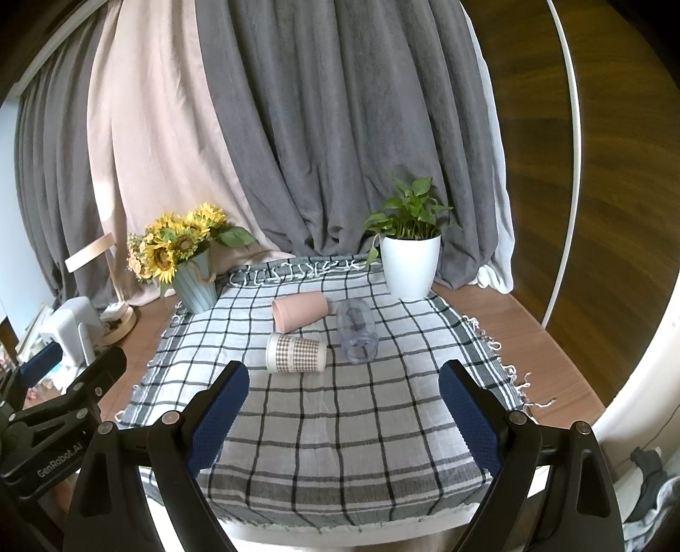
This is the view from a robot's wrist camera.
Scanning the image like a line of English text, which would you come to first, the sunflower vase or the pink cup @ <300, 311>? the sunflower vase
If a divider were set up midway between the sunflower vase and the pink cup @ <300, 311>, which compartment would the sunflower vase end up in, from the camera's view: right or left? left
